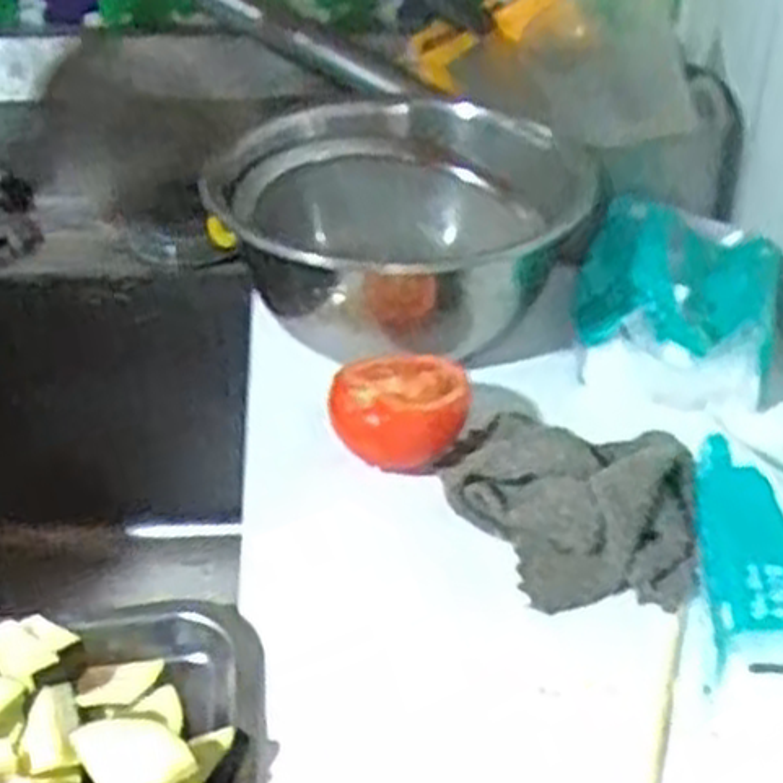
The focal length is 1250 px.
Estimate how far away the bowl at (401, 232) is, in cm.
71.4
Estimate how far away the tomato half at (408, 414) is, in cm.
60.3
